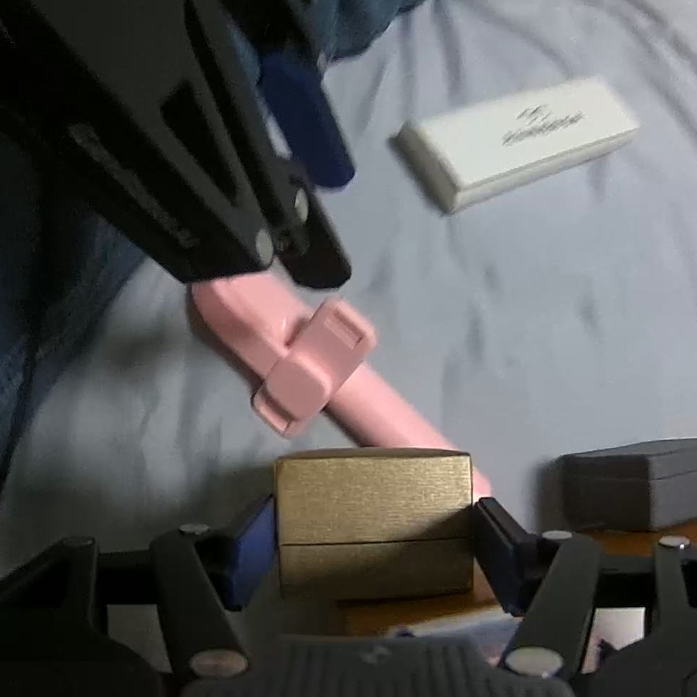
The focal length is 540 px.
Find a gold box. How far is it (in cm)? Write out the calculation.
Location: (372, 524)
Edge pixels: (278, 525), (469, 521)
Apparent size = √((469 − 278)² + (525 − 521)²) = 191 px
Real size ≈ 4.6 cm
Distance from the camera = focal length × real size ÷ apparent size = 540 × 4.6 ÷ 191 = 13.0 cm
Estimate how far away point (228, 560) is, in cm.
9.6
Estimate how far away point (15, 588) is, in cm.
6.7
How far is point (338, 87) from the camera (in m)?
0.225
